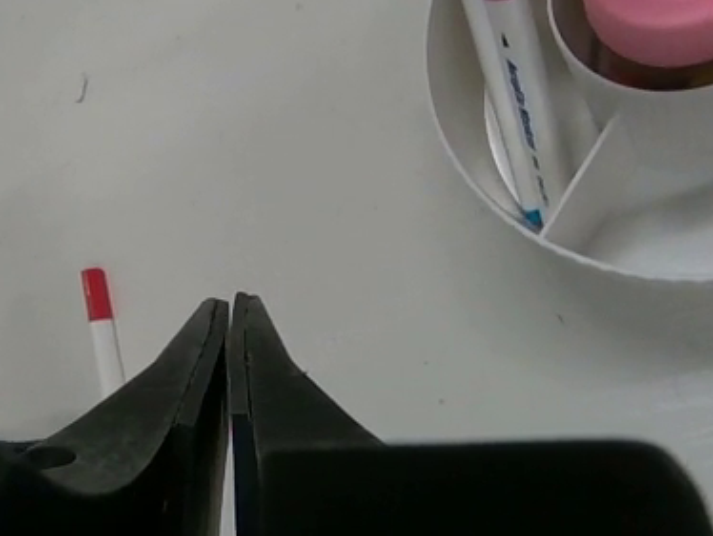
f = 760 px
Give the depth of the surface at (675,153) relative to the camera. 9.6 inches
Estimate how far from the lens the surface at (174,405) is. 3.6 inches
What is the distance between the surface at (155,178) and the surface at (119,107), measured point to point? 2.1 inches
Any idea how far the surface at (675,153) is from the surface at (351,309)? 6.1 inches
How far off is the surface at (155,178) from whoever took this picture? 15.8 inches
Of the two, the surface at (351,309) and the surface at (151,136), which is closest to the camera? The surface at (351,309)
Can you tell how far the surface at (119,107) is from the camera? 16.4 inches
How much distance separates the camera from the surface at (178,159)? 15.6 inches
